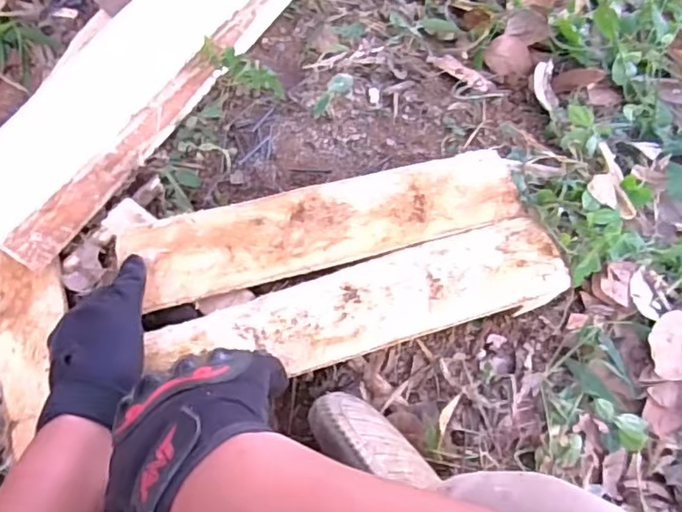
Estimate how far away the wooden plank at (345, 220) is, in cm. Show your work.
Endpoints: (116, 254), (502, 158)
True size ≈ 39.2 cm
Size in the image = √((502 − 116)² + (254 − 158)²) = 398 px
Focal length ≈ 580 px
Distance from the camera = focal length × true size / size in the image = 580 × 39.2 / 398 = 57.1 cm
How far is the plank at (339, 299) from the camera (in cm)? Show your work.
Endpoints: (146, 369), (557, 252)
True size ≈ 39.2 cm
Size in the image = √((557 − 146)² + (369 − 252)²) = 427 px
Distance from the camera = focal length × true size / size in the image = 580 × 39.2 / 427 = 53.2 cm
